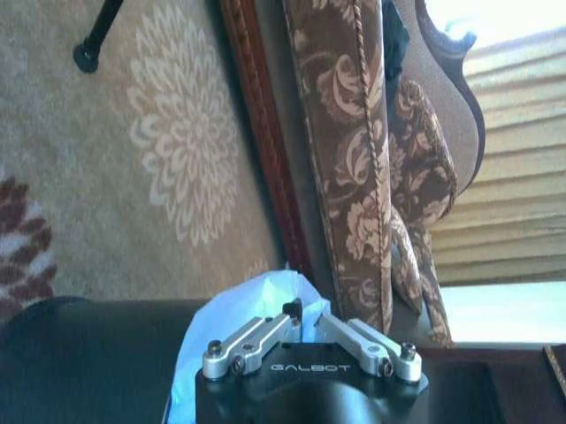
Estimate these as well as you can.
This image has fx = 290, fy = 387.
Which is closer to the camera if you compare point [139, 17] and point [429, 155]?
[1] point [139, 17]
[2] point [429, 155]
1
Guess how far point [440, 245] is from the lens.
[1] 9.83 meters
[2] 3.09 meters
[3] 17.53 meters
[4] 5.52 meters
2
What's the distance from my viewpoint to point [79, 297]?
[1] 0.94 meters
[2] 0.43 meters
2
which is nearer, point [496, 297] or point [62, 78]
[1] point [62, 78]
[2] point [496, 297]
1
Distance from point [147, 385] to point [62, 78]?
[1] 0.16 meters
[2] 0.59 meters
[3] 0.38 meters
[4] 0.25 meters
3
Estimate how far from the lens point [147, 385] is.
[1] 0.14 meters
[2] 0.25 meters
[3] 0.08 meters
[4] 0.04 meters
2
